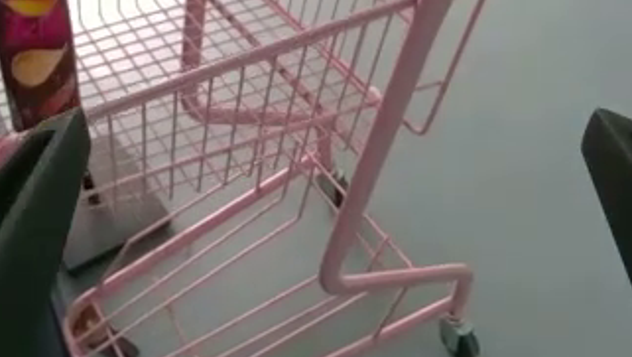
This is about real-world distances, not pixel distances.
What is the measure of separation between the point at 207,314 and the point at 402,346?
34.4cm

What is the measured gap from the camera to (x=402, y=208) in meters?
1.36

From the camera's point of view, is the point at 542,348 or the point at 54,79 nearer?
the point at 54,79

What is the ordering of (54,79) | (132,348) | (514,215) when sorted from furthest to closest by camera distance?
(514,215)
(132,348)
(54,79)

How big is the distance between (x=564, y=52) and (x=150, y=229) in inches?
44.62

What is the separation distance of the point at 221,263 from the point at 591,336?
2.209ft

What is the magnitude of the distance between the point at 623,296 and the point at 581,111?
1.645ft

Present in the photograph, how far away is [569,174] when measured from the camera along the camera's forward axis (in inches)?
56.86

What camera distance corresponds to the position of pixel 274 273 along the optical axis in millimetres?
1226

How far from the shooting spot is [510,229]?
1342 millimetres

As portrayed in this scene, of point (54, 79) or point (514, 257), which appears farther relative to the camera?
point (514, 257)

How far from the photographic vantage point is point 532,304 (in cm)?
122.9

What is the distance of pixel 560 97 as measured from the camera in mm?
1602

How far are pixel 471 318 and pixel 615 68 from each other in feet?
2.82

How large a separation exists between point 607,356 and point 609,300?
116 millimetres

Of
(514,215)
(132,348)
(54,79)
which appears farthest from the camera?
(514,215)

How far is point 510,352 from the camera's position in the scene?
1.17 m

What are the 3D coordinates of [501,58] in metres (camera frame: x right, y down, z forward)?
(0.464, -0.308, 1.683)

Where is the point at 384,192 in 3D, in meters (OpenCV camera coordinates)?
(0.139, 0.027, 1.384)

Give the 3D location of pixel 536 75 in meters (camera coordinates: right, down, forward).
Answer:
(0.539, -0.256, 1.645)

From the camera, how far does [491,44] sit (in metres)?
1.72

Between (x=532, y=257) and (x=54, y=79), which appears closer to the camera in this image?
(x=54, y=79)

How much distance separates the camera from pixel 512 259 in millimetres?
1296
